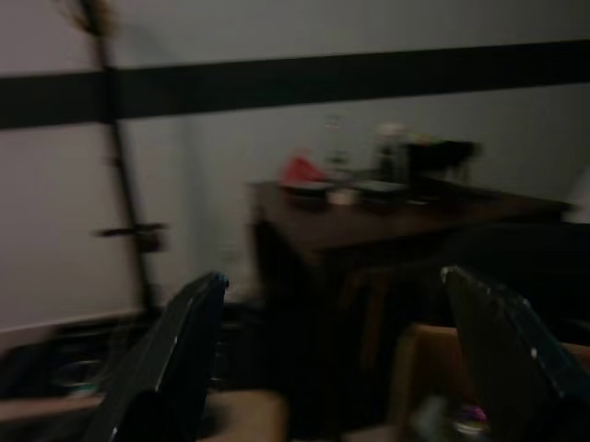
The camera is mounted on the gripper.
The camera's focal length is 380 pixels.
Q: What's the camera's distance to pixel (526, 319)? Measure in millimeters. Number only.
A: 77
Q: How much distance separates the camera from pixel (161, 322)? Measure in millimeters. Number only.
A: 79
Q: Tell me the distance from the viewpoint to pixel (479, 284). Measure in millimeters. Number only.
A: 92
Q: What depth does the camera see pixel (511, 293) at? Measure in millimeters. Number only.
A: 85
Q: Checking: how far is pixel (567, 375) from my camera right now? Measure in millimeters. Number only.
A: 66
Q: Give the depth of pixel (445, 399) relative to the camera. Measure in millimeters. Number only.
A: 670
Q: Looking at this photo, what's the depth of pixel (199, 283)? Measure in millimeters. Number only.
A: 94
